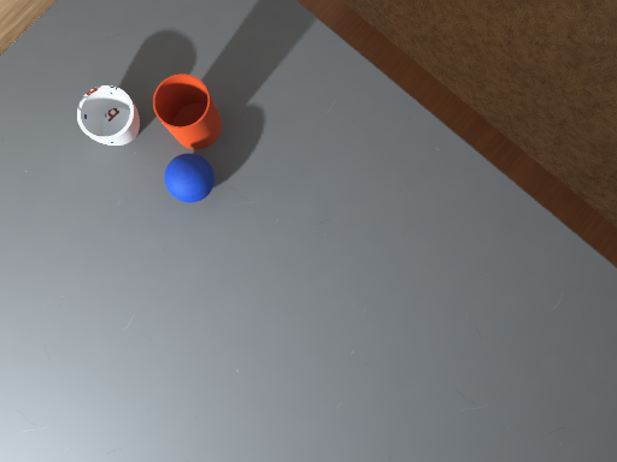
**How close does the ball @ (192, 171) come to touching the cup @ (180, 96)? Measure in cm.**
1.0

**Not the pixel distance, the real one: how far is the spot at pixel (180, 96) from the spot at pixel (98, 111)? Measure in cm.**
7.7

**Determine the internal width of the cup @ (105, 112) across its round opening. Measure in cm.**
4.2

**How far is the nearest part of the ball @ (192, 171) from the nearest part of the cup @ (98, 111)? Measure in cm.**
4.3

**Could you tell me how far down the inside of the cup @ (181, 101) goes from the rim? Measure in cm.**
5.8

